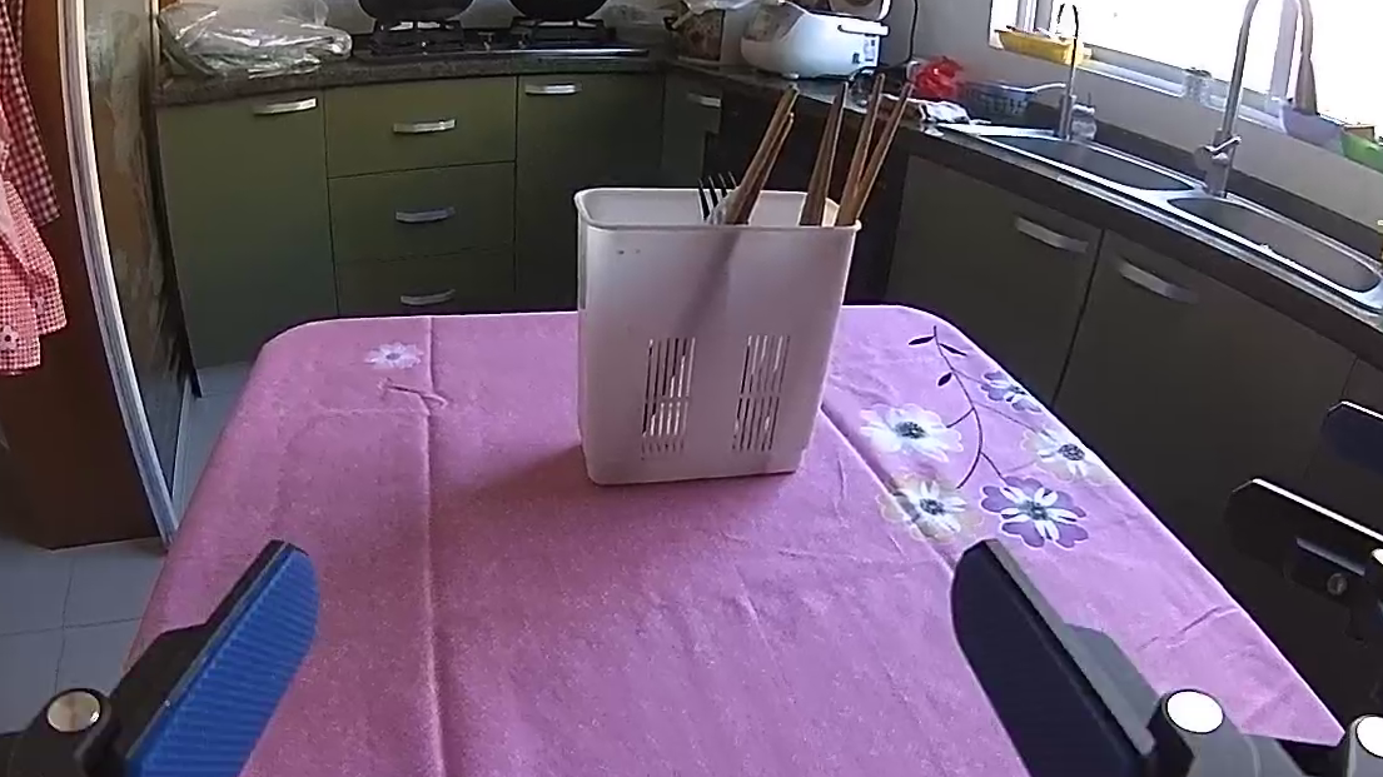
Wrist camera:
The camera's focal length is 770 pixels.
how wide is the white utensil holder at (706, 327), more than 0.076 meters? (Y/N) Y.
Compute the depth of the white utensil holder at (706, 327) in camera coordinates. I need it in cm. 39.1 centimeters.
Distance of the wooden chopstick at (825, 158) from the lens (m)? 0.417 meters.
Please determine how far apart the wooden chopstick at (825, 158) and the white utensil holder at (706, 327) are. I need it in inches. 4.8 inches.
